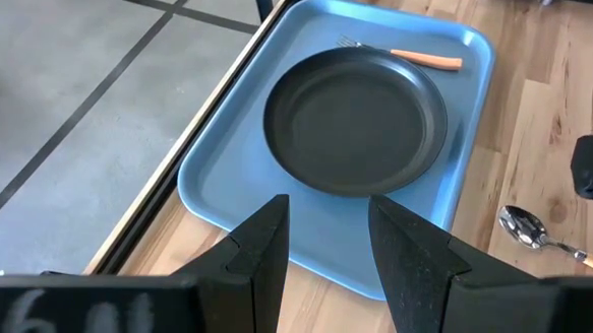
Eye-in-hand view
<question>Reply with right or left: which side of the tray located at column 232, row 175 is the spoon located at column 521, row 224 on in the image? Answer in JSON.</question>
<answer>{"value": "right"}</answer>
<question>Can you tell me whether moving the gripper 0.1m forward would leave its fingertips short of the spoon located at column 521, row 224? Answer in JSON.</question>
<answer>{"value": true}</answer>
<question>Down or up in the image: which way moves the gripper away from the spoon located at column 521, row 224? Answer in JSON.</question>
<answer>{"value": "up"}</answer>
